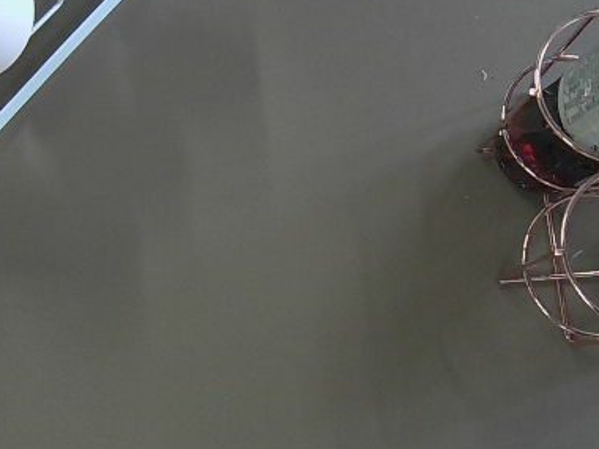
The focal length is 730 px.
**Question:** What distance is the cup rack at pixel 16,82 from the camera at? (Unit: millimetres)
**Answer:** 493 millimetres

**Question:** Depth to pixel 375,391, please. (Unit: millimetres)
**Answer:** 460 millimetres

**Question:** How far is pixel 297,111 from where the picture was taken? (Unit: millimetres)
**Answer:** 497 millimetres

**Question:** Distance of pixel 290,166 relative to pixel 199,180? (Unit: millimetres)
**Answer:** 61 millimetres

**Question:** Need depth of pixel 161,356 from the camera. (Unit: millimetres)
**Answer:** 460 millimetres

